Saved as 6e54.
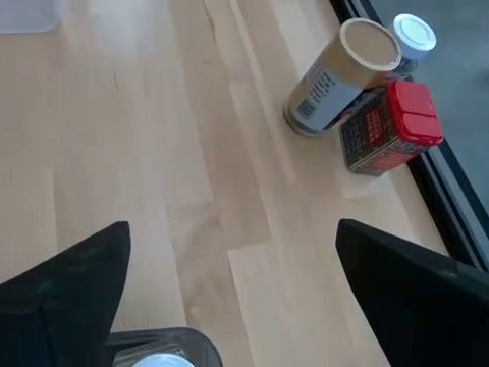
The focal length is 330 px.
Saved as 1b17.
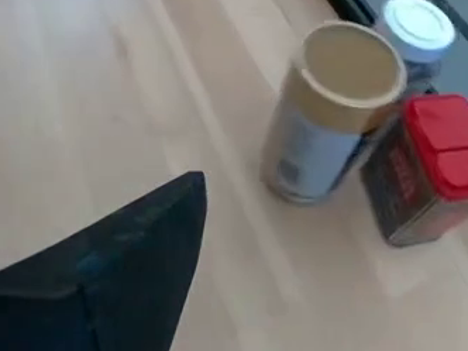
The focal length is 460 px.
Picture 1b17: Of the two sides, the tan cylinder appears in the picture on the right.
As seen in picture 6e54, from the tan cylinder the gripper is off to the left.
